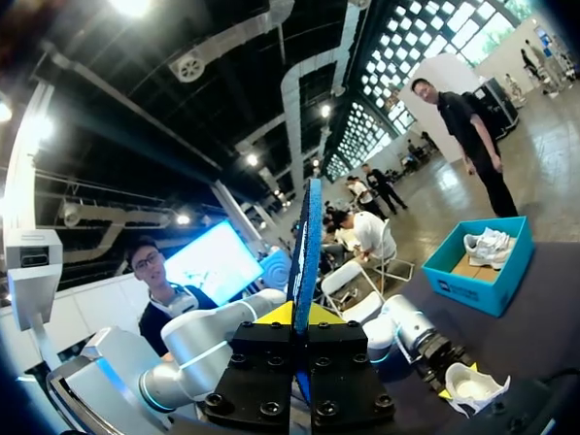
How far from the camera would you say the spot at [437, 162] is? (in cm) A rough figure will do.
Estimated at 543 cm.
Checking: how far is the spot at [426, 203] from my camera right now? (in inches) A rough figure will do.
148 in or so.
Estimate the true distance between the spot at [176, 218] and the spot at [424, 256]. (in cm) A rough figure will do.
That's roughly 706 cm.
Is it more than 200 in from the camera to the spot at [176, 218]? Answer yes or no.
Yes
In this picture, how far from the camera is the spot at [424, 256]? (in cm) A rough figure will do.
Close to 227 cm.
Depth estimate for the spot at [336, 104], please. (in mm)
About 6945 mm from the camera.
